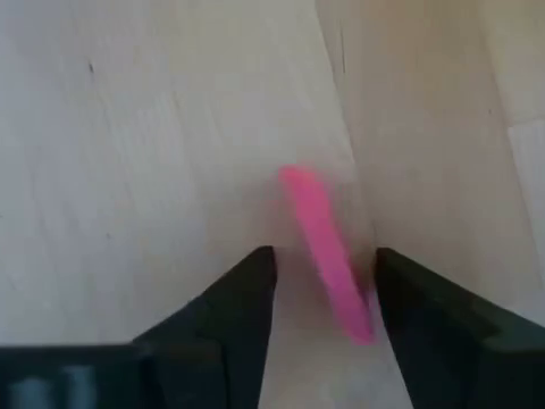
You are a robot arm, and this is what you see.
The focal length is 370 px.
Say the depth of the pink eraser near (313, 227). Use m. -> Roughly 0.10 metres from the viewpoint.
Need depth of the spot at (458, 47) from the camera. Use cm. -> I'd say 9 centimetres.
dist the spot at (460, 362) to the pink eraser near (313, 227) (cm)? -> I'd say 5 centimetres.
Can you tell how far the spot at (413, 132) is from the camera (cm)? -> Estimated at 10 centimetres.
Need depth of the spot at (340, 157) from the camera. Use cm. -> Roughly 10 centimetres from the viewpoint.
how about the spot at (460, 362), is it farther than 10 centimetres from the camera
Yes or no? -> No.
